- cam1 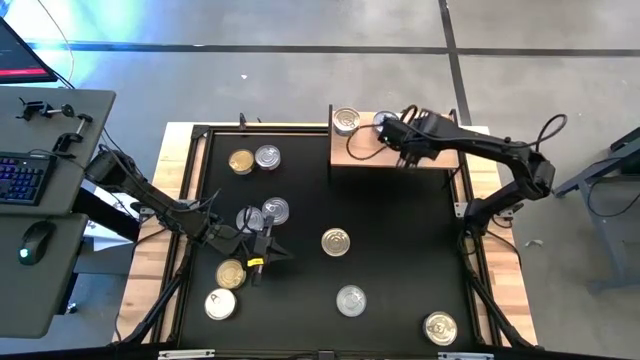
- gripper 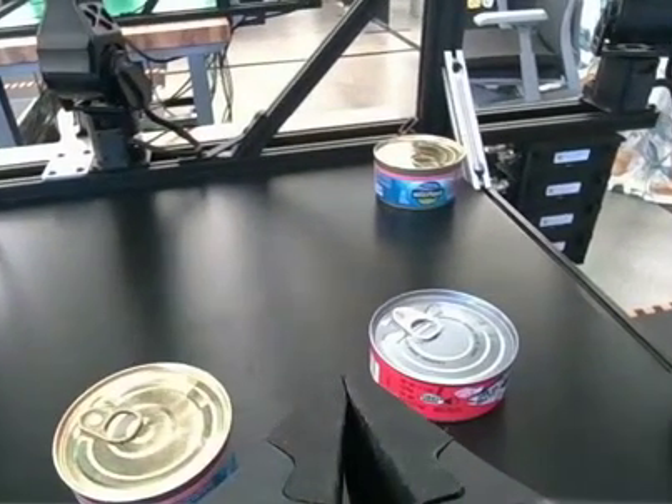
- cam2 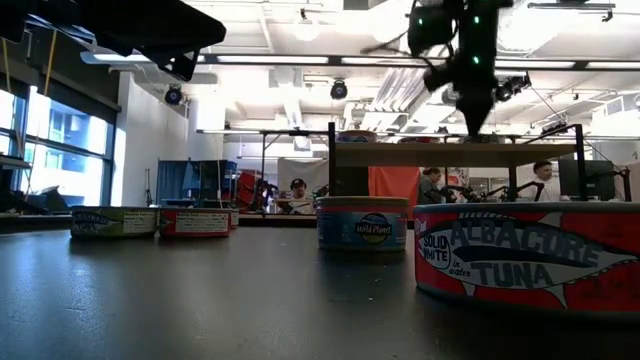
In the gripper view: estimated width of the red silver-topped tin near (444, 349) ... 0.082 m
